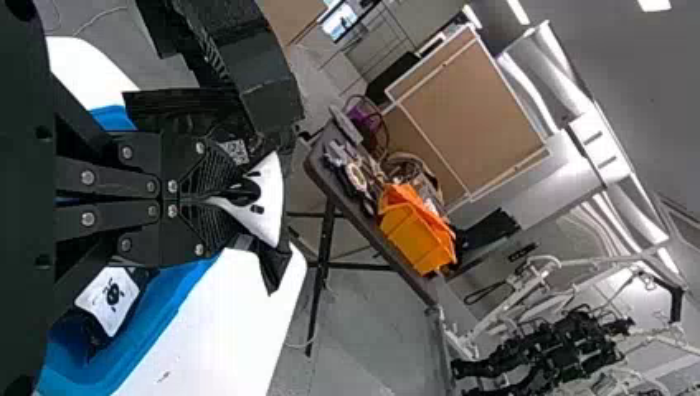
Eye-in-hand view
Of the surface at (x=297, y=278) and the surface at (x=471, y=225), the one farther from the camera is the surface at (x=471, y=225).
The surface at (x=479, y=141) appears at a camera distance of 3.4 m.
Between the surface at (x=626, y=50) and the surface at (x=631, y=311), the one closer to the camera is the surface at (x=626, y=50).
